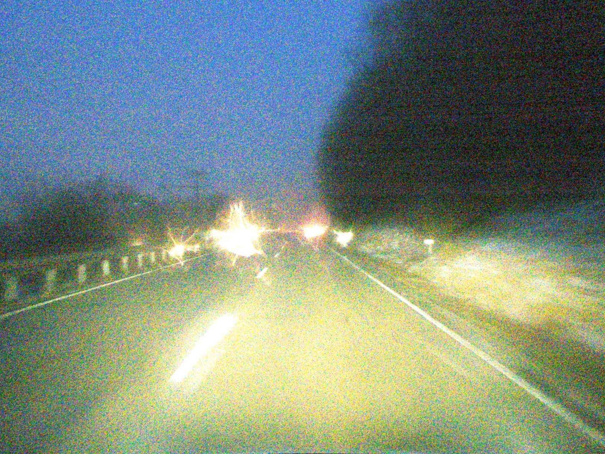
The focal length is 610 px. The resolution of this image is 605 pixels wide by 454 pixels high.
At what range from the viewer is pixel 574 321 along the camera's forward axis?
8213 mm

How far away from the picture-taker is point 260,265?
2355 cm

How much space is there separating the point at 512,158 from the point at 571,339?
12.9 metres

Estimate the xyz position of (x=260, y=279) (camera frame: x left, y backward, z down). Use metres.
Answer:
(1.18, -17.18, 1.42)

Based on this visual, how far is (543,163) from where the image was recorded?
56.5 feet

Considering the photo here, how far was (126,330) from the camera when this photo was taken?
895 cm

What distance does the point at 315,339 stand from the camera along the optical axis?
8277mm

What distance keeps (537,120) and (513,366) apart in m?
12.9

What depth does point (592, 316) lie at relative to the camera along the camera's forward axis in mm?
7957

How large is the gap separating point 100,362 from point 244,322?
3393mm

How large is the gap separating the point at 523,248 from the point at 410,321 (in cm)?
423

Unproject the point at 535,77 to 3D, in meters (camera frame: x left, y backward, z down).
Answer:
(-6.04, -15.75, -3.70)

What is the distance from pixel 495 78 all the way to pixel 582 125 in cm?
324

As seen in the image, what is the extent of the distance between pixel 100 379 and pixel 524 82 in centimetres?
1543

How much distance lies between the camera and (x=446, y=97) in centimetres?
2732

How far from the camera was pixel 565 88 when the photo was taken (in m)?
14.9

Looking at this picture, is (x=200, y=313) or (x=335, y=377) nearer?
(x=335, y=377)

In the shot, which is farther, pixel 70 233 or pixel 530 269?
pixel 70 233

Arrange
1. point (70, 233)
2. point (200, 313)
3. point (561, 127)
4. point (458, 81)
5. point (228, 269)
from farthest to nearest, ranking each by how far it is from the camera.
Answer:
point (70, 233) → point (458, 81) → point (228, 269) → point (561, 127) → point (200, 313)

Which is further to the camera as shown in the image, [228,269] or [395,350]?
[228,269]

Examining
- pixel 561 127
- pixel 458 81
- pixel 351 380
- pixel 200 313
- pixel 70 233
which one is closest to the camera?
pixel 351 380

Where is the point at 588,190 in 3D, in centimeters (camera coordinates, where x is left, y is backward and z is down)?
(-656, -1393, -80)

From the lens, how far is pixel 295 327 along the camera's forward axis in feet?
30.1
